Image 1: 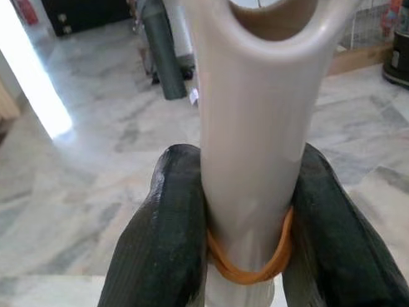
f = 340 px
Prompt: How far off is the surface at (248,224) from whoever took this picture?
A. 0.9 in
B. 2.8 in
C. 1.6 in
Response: B

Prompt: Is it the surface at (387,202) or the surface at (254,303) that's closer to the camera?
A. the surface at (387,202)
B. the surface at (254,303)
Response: B

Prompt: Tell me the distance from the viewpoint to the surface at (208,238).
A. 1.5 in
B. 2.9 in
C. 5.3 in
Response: B

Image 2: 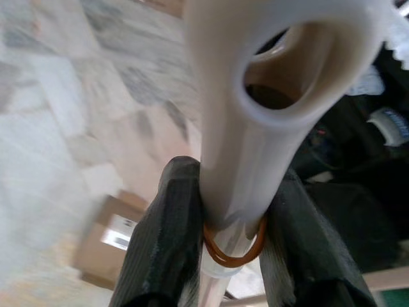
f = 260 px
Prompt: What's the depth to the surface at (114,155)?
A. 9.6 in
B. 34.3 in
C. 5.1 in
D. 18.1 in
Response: B

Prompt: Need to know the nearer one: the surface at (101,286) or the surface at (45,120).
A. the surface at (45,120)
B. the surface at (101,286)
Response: B

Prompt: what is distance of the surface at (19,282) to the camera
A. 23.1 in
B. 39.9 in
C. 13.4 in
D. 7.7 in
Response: A

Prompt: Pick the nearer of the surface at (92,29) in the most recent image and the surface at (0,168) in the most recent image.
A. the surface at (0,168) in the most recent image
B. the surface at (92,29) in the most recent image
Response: A

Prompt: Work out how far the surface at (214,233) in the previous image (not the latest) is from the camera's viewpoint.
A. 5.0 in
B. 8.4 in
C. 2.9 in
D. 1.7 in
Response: C

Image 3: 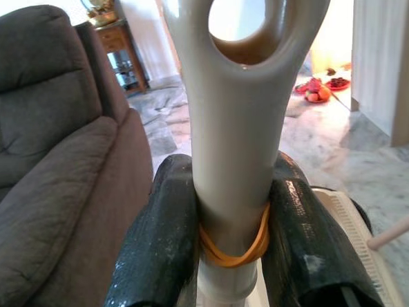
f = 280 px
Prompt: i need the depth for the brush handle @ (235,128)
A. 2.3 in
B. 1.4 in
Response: A

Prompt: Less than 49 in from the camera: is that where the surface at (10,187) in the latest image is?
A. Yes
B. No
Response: A

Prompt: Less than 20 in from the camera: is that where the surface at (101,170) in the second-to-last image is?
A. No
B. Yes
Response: A

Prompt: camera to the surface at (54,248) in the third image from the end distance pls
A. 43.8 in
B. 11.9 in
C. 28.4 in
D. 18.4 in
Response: A

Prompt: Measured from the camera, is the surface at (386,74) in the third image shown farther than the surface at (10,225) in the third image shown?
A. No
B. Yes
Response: B

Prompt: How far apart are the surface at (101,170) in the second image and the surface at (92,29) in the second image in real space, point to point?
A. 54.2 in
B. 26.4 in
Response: B

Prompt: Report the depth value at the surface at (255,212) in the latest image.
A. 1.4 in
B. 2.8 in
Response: B

